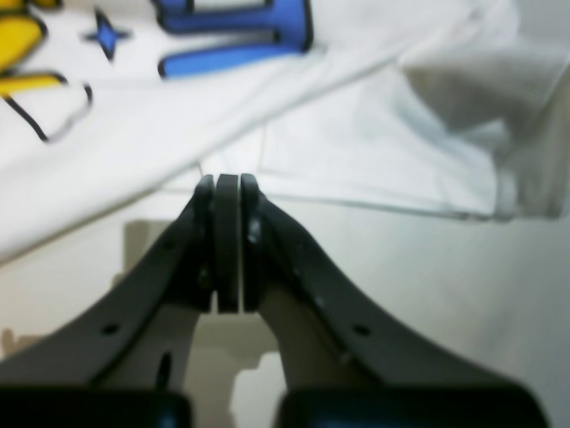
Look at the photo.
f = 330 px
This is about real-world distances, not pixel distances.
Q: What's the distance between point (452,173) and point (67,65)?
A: 21 centimeters
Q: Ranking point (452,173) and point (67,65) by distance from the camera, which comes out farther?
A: point (452,173)
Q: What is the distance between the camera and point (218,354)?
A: 16 centimeters
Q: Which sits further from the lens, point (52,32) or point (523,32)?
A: point (523,32)
